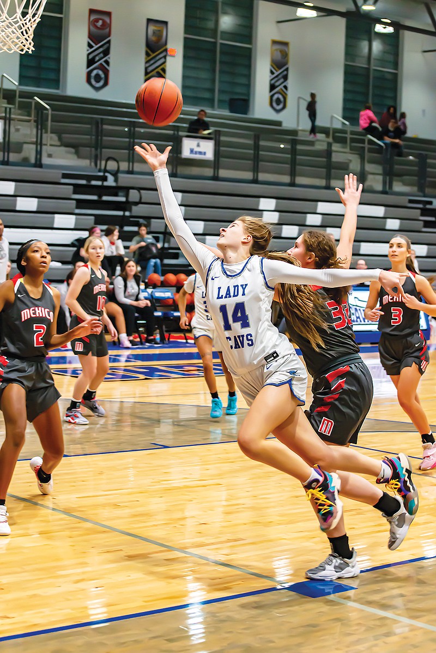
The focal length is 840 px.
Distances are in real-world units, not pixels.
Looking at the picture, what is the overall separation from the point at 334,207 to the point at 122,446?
13.5 m

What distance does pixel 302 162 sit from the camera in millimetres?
18766

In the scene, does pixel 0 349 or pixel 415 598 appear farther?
pixel 0 349

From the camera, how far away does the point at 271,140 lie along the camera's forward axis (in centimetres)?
1819

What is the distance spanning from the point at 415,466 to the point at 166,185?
330 cm

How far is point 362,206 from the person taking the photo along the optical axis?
64.8 ft

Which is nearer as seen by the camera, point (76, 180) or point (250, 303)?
point (250, 303)

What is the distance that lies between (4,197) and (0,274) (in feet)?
10.2

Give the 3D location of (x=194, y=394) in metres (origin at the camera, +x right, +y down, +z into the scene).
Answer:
(-0.27, 0.78, 9.61)

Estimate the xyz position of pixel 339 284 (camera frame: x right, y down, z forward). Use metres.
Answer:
(0.53, -0.18, 3.66)

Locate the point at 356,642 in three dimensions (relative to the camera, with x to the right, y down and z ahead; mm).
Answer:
(506, 1159, 3076)

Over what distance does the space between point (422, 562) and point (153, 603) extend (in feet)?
4.61

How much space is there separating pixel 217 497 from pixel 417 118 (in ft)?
75.9

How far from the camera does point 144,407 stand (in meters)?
8.60

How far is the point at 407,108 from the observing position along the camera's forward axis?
2598 centimetres

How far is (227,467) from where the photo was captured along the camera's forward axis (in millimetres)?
6098

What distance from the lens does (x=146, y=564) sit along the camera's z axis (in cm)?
398

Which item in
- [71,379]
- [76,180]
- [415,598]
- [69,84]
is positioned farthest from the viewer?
[69,84]

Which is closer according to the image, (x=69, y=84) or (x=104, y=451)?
(x=104, y=451)

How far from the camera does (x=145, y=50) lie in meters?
21.0

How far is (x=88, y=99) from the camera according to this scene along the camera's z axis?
19.1 metres

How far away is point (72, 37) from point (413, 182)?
29.3 feet

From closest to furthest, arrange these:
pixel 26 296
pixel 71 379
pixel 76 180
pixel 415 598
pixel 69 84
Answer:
pixel 415 598 → pixel 26 296 → pixel 71 379 → pixel 76 180 → pixel 69 84
